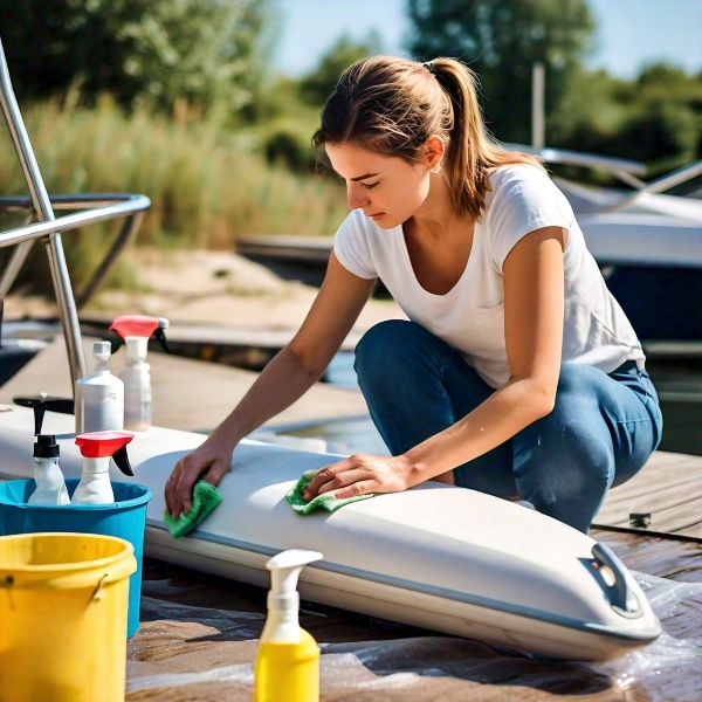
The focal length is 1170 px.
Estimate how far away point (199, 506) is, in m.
2.38
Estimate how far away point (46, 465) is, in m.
2.11
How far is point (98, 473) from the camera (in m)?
2.11
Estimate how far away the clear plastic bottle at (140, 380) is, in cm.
294.5
